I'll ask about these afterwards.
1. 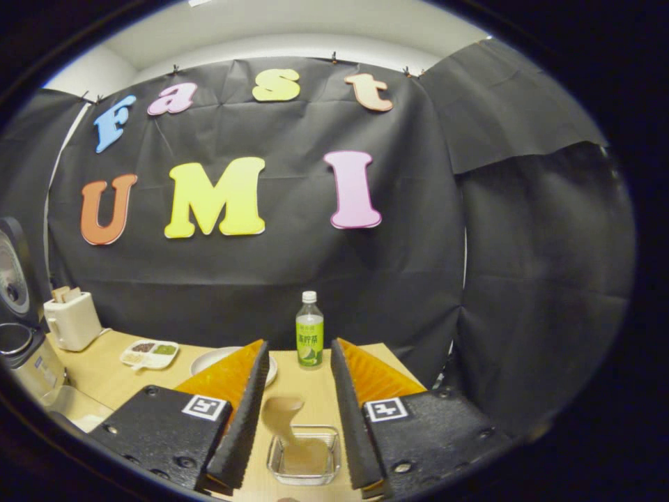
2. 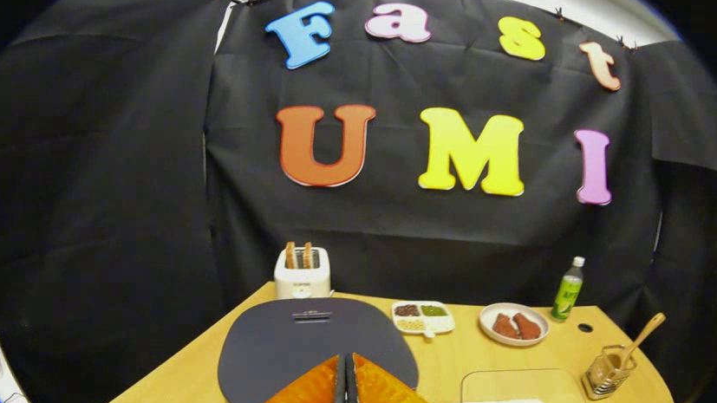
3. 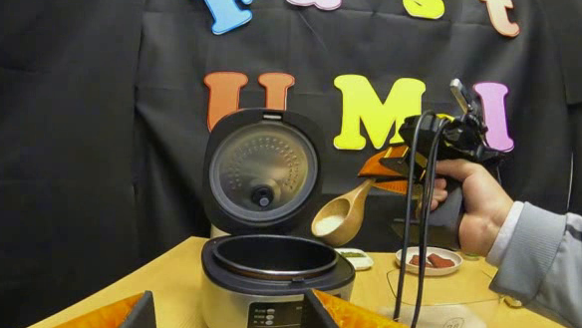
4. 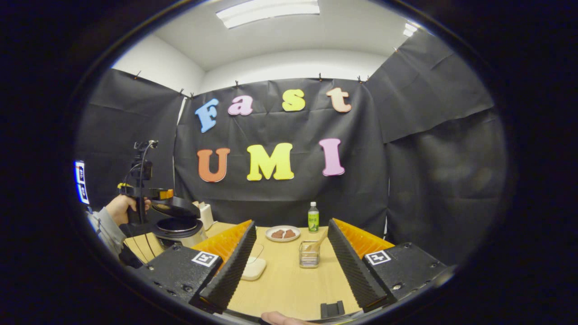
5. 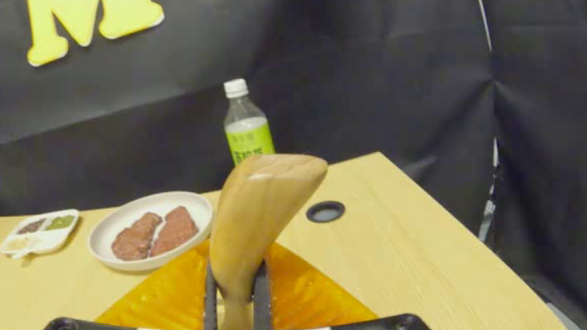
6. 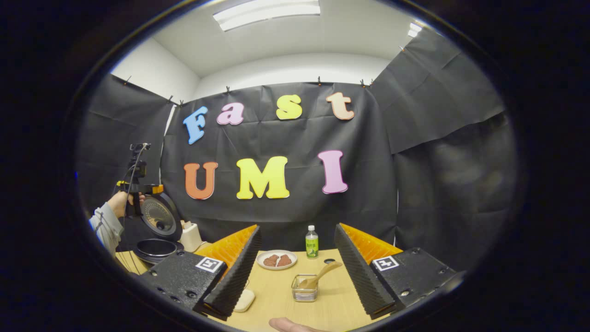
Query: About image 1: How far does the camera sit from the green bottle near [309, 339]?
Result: 46.3 centimeters
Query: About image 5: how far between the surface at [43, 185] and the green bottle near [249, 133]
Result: 59.9 centimeters
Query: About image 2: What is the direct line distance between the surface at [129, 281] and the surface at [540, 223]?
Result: 130.5 centimeters
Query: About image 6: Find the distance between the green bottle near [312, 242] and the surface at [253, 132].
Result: 88.3 centimeters
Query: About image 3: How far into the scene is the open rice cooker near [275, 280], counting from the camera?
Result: 38.3 centimeters
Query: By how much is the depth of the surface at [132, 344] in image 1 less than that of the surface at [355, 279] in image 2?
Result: 43.7 centimeters
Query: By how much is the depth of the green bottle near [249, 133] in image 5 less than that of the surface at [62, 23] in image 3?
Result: 26.4 centimeters
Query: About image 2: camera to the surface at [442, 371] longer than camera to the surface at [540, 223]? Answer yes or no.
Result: no
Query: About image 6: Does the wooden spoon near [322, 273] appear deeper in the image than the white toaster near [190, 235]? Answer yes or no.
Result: no
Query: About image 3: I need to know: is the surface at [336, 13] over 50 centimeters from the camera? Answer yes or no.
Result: yes
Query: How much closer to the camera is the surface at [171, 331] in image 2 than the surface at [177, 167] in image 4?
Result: 33.1 centimeters
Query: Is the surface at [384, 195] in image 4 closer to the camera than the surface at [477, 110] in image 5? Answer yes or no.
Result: no
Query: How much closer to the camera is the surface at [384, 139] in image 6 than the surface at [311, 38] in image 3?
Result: 17.8 centimeters
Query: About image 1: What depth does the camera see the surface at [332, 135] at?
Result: 71.4 centimeters
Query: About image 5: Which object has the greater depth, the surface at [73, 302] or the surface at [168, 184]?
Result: the surface at [168, 184]
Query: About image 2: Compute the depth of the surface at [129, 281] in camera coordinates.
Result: 60.3 centimeters
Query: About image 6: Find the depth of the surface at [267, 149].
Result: 99.7 centimeters
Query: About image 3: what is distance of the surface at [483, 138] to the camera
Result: 31.7 centimeters
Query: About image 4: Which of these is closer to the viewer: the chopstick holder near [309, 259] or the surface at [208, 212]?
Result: the chopstick holder near [309, 259]
